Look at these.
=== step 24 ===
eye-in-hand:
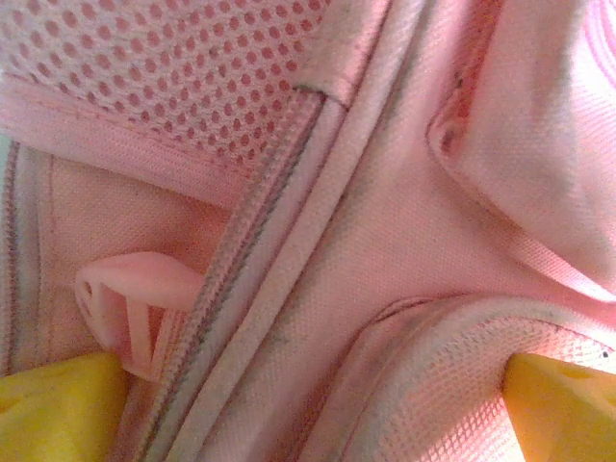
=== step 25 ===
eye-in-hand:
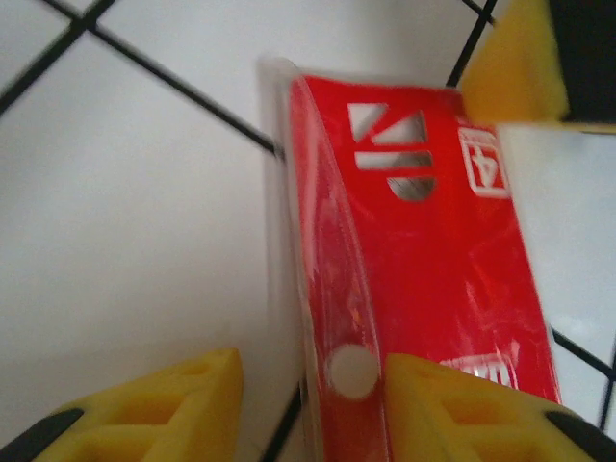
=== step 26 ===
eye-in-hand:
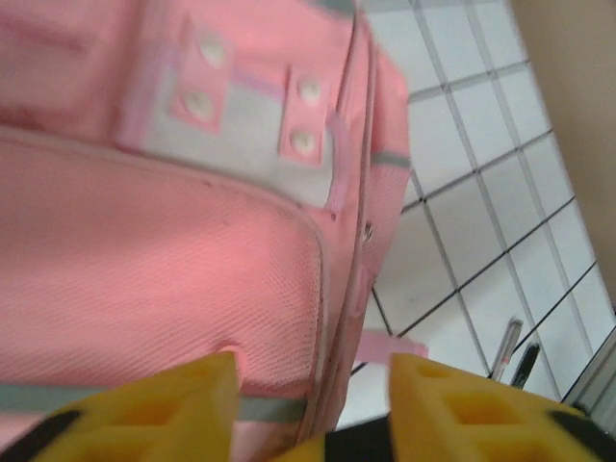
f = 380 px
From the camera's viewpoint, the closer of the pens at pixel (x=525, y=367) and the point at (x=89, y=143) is the point at (x=89, y=143).
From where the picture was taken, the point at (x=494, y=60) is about 0.474 meters away.
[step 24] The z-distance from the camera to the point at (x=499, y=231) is 0.103 meters.
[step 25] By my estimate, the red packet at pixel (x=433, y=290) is 0.108 meters from the camera.
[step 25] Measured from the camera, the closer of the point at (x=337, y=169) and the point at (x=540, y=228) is the point at (x=337, y=169).
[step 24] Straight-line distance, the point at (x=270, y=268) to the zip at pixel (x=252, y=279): 0.005 meters.
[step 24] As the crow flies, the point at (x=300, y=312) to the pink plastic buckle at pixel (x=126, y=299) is 0.041 meters.
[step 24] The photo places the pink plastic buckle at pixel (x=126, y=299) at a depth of 0.088 meters.
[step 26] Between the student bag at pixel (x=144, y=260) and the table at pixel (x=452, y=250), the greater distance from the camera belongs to the table.
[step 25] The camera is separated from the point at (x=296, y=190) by 0.103 meters.
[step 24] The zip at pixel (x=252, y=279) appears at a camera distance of 0.085 meters.
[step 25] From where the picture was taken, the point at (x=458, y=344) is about 0.106 meters away.
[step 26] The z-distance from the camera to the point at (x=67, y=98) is 0.171 meters.
